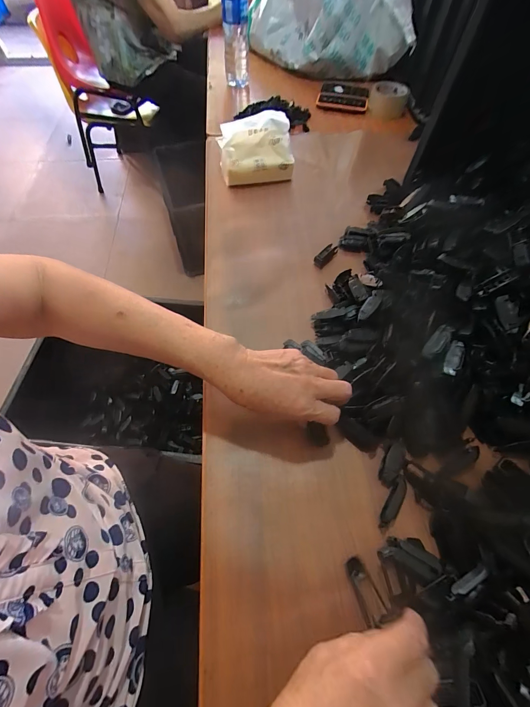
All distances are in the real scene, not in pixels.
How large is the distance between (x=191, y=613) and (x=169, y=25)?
162.3 cm

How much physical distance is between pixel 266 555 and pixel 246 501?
2.10 inches

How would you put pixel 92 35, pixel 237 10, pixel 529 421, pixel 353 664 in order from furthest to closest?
pixel 92 35 → pixel 237 10 → pixel 529 421 → pixel 353 664

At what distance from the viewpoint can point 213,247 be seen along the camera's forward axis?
532 millimetres

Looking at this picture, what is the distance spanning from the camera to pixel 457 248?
18.34 inches

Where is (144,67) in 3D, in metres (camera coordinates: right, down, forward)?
(-0.446, -1.054, 1.142)

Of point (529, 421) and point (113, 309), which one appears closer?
point (113, 309)

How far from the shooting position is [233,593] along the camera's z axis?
0.967 ft

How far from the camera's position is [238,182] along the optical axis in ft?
2.027

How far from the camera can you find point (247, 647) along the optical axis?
0.890 ft

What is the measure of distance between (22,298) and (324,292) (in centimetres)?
38.1

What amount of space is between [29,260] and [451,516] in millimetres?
473

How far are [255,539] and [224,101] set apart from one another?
40.70 inches

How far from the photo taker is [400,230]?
0.516 metres

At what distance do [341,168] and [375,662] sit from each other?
0.794 meters

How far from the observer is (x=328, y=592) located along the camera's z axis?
0.960 ft

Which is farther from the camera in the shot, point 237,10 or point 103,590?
point 237,10

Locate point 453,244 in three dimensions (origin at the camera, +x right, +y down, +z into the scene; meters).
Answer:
(0.280, -0.162, 0.471)

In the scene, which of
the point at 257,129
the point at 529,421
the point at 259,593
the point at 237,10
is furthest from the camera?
the point at 237,10

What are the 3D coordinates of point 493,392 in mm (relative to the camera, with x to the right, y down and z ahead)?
(263, 45, 364)

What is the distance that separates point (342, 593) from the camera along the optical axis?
0.292 metres

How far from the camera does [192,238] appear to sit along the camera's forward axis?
112.7 cm

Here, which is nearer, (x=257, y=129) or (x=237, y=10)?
(x=257, y=129)
